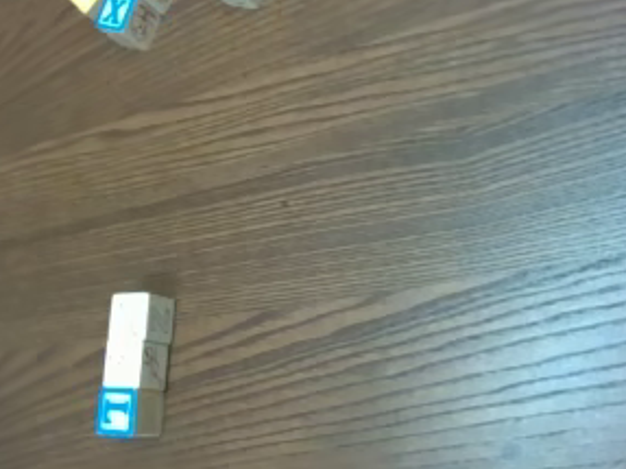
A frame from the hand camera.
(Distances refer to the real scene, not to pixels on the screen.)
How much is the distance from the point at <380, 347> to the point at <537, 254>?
The point at <537, 254> lies at a distance from the point at <380, 347> of about 10.3 cm.
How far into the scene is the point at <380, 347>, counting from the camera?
Relative to the camera, the point at <380, 347> sits at a depth of 41.0 cm.
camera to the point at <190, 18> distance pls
The z-distance from the camera to the point at <190, 18> is 53.8 cm.
